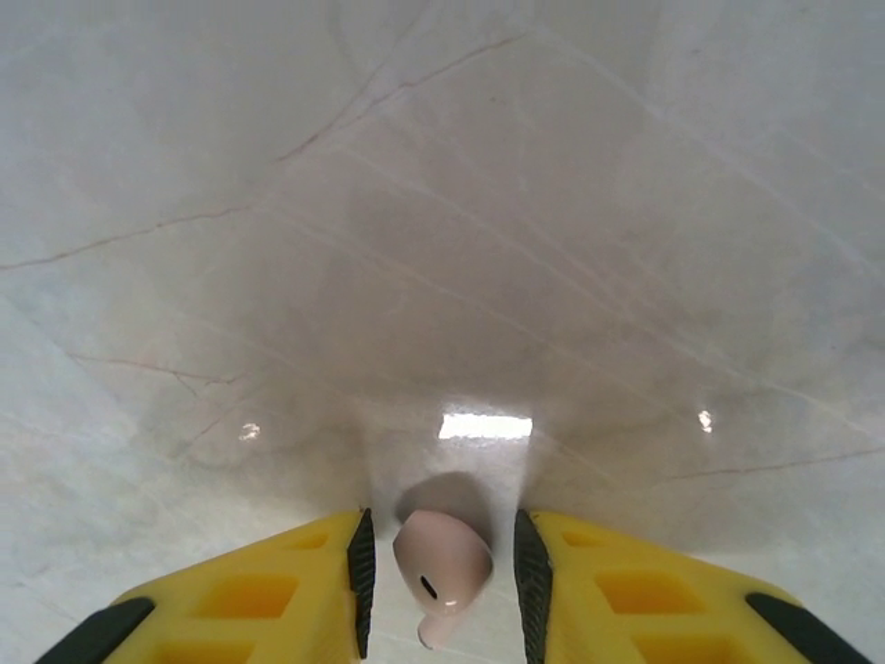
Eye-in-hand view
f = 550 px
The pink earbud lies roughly 6 millimetres from the fingertips.
